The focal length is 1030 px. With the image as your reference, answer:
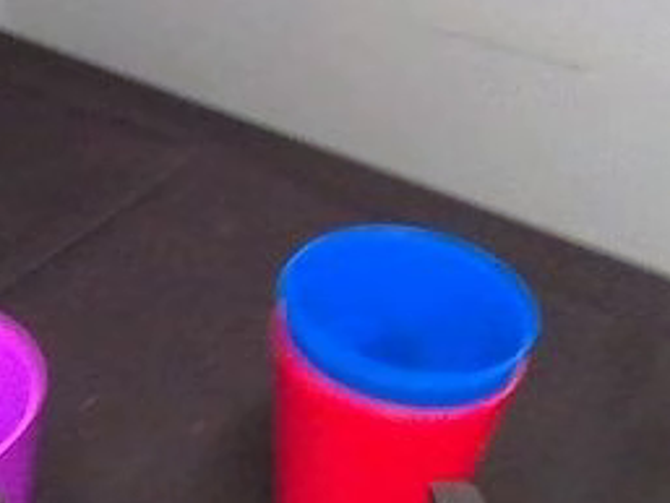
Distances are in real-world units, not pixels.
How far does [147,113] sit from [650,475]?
0.294 metres

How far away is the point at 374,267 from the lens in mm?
297

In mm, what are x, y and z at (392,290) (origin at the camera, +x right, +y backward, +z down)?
(15, -303, 11)

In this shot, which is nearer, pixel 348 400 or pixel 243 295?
pixel 348 400

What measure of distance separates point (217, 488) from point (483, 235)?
0.636 feet

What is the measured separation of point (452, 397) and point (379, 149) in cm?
60.7

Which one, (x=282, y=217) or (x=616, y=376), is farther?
(x=282, y=217)

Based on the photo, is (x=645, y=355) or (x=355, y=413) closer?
(x=355, y=413)

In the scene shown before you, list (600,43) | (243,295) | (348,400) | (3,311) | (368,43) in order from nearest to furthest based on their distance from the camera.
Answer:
(348,400)
(3,311)
(243,295)
(600,43)
(368,43)

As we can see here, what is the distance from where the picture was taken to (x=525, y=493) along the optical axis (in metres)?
0.348

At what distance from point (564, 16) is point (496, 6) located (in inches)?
1.86

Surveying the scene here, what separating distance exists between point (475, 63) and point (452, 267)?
507 millimetres

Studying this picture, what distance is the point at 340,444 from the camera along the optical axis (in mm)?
262

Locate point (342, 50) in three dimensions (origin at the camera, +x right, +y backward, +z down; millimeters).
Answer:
(4, -819, -159)

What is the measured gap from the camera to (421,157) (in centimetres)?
83.4

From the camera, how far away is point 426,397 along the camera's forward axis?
250mm

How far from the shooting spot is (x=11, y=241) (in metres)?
0.418

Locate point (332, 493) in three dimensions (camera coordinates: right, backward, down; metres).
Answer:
(-0.002, -0.276, 0.063)

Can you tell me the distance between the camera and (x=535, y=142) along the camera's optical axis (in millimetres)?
784

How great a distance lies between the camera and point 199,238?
17.31 inches

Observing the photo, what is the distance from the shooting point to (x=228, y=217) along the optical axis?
0.456 meters

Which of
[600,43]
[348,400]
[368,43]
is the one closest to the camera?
[348,400]

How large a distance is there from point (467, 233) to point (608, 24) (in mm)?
312
